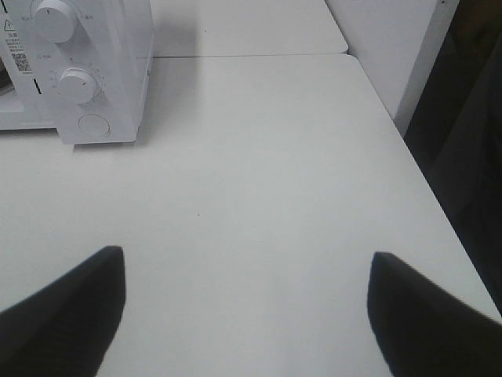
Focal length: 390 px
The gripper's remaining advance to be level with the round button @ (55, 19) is 0.307 m.
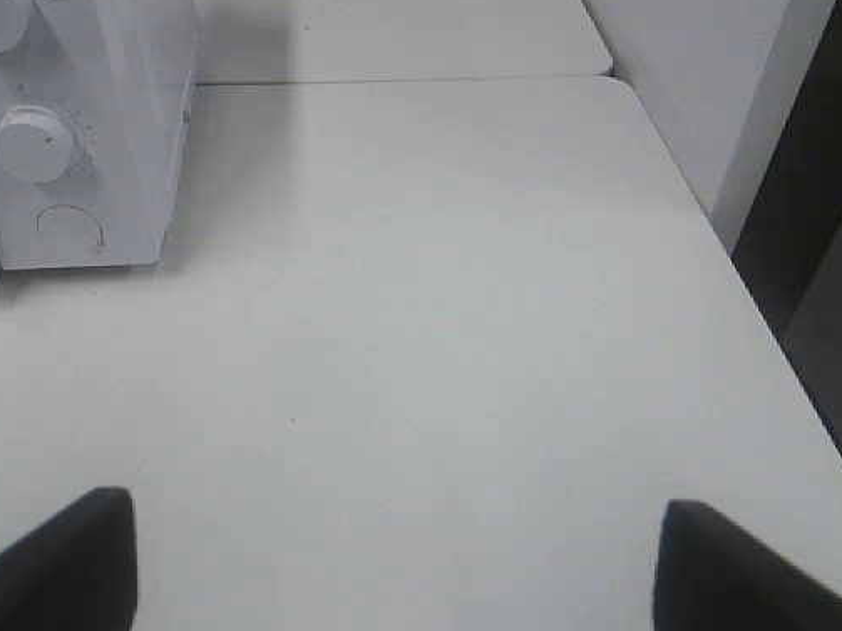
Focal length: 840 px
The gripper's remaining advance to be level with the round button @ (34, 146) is 0.339 m.
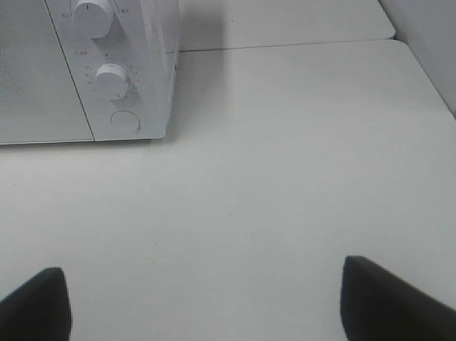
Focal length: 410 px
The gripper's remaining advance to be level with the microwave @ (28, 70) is 0.378 m.
